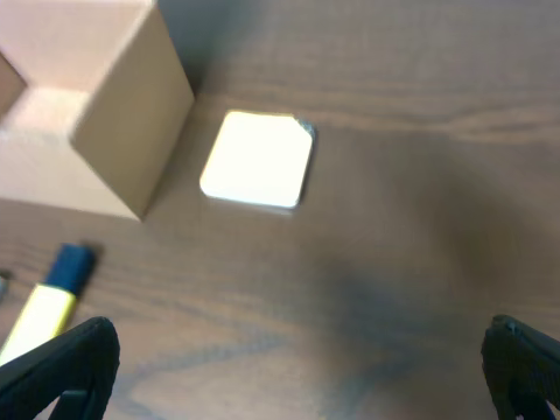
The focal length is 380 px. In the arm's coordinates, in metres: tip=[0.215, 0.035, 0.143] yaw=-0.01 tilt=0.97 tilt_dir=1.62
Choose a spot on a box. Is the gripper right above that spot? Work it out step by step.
Box: at (72, 152)
Spot straight below the gripper: (319, 398)
Gap right in the image ≈ -0.137 m
Gap up in the image ≈ 0.123 m
Image right, in the arm's axes = (cos(yaw), sin(yaw)) = (cos(-0.01), sin(-0.01)) = (1.000, -0.010)
Image up, in the arm's axes = (-sin(yaw), cos(yaw)) = (0.010, 1.000)
Move = gap right × image right + gap up × image up = -0.137 × (1.000, -0.010) + 0.123 × (0.010, 1.000) = (-0.136, 0.124) m
Goal = tip + move = (0.215, 0.035) + (-0.136, 0.124) = (0.079, 0.159) m
Distance to move = √((-0.136)² + 0.124²) = 0.184 m
Lined up (within 0.02 m)? 0.184 ≥ 0.02, so no
